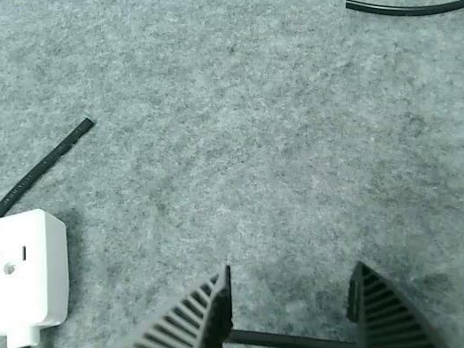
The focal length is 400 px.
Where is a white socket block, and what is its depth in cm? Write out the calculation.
Pixel: (28, 241)
Endpoints: (29, 211), (29, 344)
Apparent size = 344 - 211 = 133 px
Physical size ≈ 5.5 cm
Distance from the camera = focal length * physical size / apparent size = 400 * 5.5 / 133 = 16.5 cm
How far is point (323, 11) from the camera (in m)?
0.228
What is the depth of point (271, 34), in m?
0.225
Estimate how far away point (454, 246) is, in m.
0.168
